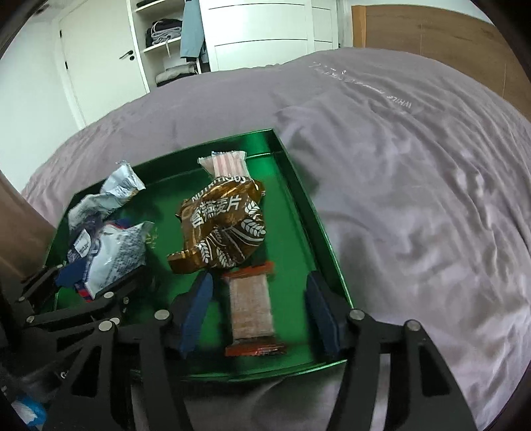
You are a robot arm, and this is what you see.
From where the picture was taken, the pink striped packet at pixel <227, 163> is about 17.5 cm away.
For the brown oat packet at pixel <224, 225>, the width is 5.4 cm.
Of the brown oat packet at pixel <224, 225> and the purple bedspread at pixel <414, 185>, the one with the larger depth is the purple bedspread.
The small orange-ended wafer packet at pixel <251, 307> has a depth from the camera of 11.5 cm.
